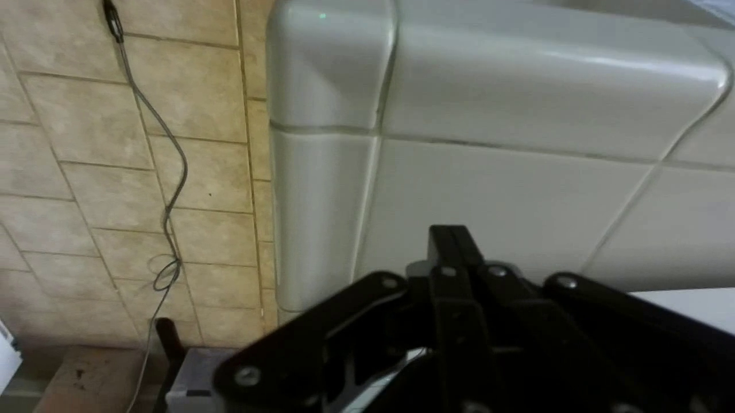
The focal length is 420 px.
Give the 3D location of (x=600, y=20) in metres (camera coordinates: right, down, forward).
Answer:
(0.114, -0.093, 0.209)

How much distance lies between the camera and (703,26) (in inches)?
8.90

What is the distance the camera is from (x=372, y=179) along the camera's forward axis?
8.83 inches

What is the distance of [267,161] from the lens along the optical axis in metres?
1.383

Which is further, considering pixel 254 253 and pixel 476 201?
pixel 254 253

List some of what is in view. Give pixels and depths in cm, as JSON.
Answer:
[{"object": "tiled countertop", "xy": [488, 194], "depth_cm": 23.6}]

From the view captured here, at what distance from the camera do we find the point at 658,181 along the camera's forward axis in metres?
0.231

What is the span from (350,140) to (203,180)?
1354 mm

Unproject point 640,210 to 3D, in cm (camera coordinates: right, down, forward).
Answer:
(15.8, 0.1, 24.7)

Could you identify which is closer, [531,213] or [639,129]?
[639,129]

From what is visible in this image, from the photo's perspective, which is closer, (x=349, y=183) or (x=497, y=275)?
(x=497, y=275)

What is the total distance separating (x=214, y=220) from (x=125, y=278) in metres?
0.567

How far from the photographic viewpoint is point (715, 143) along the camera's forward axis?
21.2 cm

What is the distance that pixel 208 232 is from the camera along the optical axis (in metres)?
1.606

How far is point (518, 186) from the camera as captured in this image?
233 mm

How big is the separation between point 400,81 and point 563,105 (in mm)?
77

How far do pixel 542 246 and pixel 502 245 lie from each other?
0.084 feet

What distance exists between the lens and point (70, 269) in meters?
1.747
